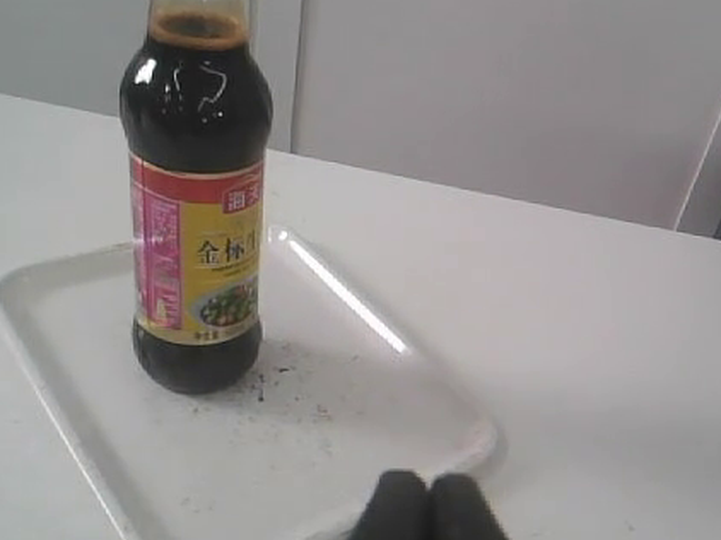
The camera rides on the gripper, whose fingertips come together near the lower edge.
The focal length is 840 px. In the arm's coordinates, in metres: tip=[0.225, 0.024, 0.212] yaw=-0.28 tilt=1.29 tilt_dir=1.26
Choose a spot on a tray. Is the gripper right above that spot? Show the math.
Tray: pixel (74, 404)
Spot straight below the gripper: below the picture
Gap right in the picture ≈ -0.152 m
Gap up in the picture ≈ 0.239 m
Picture right, in the arm's axes = (cos(yaw), sin(yaw)) = (cos(-0.28), sin(-0.28)) = (0.961, -0.276)
Picture up, in the arm's axes = (-sin(yaw), cos(yaw)) = (0.276, 0.961)
Move = gap right * picture right + gap up * picture up = -0.152 * (0.961, -0.276) + 0.239 * (0.276, 0.961) = (-0.080, 0.272) m
Target = tip + move = (0.225, 0.024) + (-0.080, 0.272) = (0.145, 0.296) m
Length of the move = sqrt((-0.080)^2 + 0.272^2) = 0.284 m
Lined up (within 0.02 m)? 0.284 >= 0.02, so no
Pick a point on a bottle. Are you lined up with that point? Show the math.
Bottle: pixel (195, 216)
Spot straight below the gripper: below the picture
Gap right in the picture ≈ -0.090 m
Gap up in the picture ≈ 0.252 m
Picture right, in the arm's axes = (cos(yaw), sin(yaw)) = (cos(-0.28), sin(-0.28)) = (0.961, -0.276)
Picture up, in the arm's axes = (-sin(yaw), cos(yaw)) = (0.276, 0.961)
Move = gap right * picture right + gap up * picture up = -0.090 * (0.961, -0.276) + 0.252 * (0.276, 0.961) = (-0.017, 0.267) m
Target = tip + move = (0.225, 0.024) + (-0.017, 0.267) = (0.208, 0.291) m
Length of the move = sqrt((-0.017)^2 + 0.267^2) = 0.268 m
Lined up (within 0.02 m)? 0.268 >= 0.02, so no
